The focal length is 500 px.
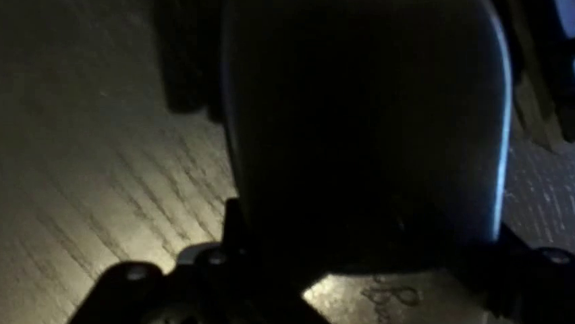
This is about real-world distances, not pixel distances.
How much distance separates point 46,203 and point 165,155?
50mm

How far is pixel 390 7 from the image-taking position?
11.7cm

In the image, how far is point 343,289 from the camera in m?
0.133

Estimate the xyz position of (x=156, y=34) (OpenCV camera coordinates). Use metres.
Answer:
(-0.046, -0.045, 0.174)

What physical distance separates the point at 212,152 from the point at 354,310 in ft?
0.281

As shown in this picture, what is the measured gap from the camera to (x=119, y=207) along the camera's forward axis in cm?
19.2

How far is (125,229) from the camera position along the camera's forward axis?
0.642 feet

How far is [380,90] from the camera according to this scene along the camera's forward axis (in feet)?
0.397

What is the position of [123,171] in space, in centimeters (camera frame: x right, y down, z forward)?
(-6.3, 0.4, 18.8)

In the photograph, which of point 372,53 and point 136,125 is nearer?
point 372,53

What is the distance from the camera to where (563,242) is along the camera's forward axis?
229 mm

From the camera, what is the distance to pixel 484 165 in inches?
5.01

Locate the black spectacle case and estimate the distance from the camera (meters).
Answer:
(363, 88), 0.121 meters

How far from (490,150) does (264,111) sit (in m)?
0.057

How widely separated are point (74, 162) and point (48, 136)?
0.043ft

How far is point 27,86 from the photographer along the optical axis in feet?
0.568

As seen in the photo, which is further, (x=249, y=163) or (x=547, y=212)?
(x=547, y=212)

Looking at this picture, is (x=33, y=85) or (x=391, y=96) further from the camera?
(x=33, y=85)
